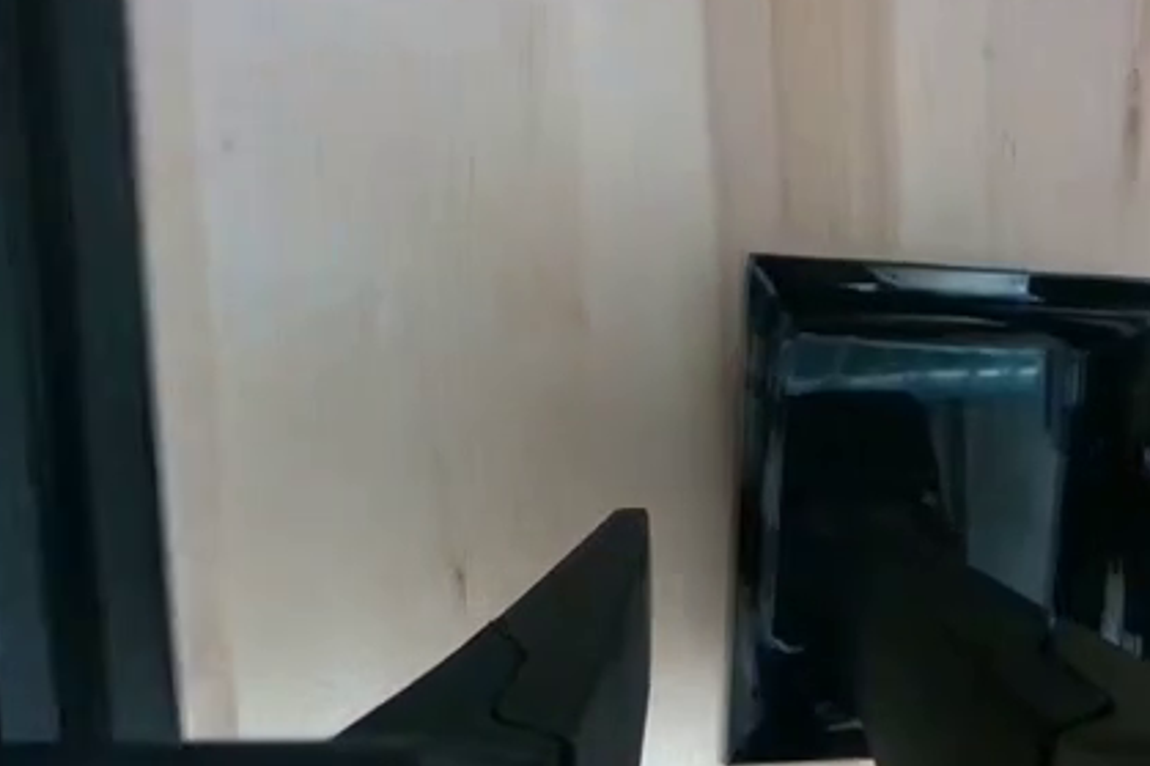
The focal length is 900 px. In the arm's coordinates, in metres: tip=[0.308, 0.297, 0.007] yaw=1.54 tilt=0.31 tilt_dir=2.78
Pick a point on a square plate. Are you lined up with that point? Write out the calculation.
Square plate: pixel (972, 509)
Where the gripper would land: (767, 557)
Offset right in the image ~ 0.027 m
Offset up in the image ~ 0.005 m
Image right, in the arm's axes = (cos(yaw), sin(yaw)) = (cos(1.54), sin(1.54)) = (0.031, 1.000)
Image up, in the arm's axes = (-sin(yaw), cos(yaw)) = (-1.000, 0.031)
Move = offset right * image right + offset up * image up = 0.027 * (0.031, 1.000) + 0.005 * (-1.000, 0.031) = (-0.004, 0.027) m
New position = tip + move = (0.308, 0.297) + (-0.004, 0.027) = (0.304, 0.324) m
Distance to move = sqrt((-0.004)**2 + 0.027**2) = 0.027 m
Lined up (within 0.02 m)? 0.027 >= 0.02, so no
